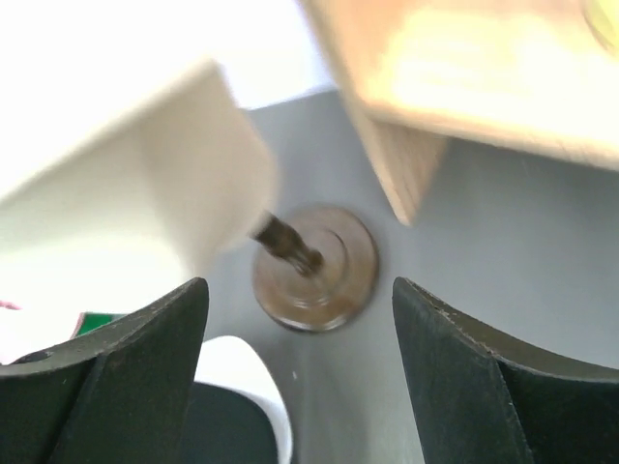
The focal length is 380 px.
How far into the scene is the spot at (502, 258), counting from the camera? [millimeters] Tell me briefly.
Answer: The spot at (502, 258) appears at a camera distance of 387 mm.
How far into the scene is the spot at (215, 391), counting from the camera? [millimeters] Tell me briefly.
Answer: The spot at (215, 391) lies at roughly 312 mm from the camera.
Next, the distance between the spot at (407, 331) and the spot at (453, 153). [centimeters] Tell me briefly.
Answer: Taking depth into account, the spot at (407, 331) and the spot at (453, 153) are 37.4 cm apart.
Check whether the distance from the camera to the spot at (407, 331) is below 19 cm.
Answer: yes
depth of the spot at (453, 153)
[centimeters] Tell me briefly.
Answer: From the lens, the spot at (453, 153) is about 44.9 cm away.
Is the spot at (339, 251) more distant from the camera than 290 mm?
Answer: yes
